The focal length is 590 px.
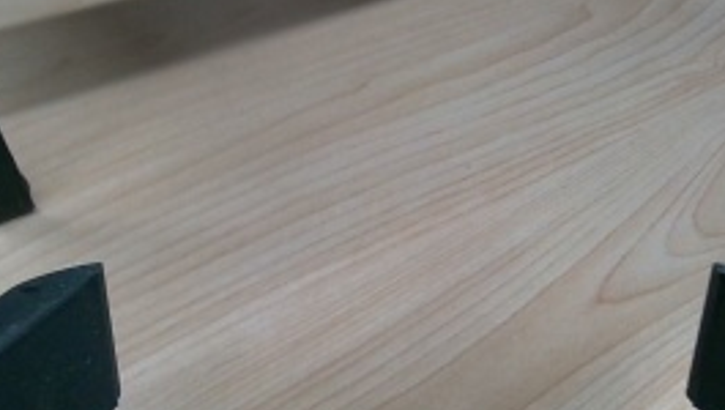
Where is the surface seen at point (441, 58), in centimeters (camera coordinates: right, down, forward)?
(2.9, -5.4, 22.5)

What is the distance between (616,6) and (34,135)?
0.233m

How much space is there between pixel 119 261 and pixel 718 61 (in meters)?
0.219

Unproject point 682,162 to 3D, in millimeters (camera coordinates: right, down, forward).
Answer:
(94, -12, 178)

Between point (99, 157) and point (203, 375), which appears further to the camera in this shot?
point (99, 157)

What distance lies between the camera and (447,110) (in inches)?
7.78

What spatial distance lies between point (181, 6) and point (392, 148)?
134 mm

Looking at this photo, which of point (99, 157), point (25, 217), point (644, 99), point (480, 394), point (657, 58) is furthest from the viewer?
point (657, 58)

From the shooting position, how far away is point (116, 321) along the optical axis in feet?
0.422

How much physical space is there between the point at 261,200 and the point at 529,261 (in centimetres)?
7.1

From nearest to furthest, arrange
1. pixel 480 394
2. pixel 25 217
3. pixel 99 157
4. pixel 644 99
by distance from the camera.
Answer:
pixel 480 394, pixel 25 217, pixel 99 157, pixel 644 99

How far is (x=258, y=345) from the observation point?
0.125 metres

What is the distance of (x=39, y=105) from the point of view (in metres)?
0.196

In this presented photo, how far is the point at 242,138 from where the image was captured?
18.4 centimetres

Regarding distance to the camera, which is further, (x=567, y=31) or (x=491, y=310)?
(x=567, y=31)

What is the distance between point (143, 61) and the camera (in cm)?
22.0

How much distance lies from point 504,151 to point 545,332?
0.067 meters

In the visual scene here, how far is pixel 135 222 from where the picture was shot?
0.502 feet

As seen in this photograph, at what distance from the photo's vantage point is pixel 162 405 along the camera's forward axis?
0.113 metres

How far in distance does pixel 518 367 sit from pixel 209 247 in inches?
3.09

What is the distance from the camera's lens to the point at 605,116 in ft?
0.645

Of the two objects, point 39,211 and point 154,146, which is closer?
point 39,211

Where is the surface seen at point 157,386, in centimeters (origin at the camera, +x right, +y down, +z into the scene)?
(-4.2, 3.7, 11.6)
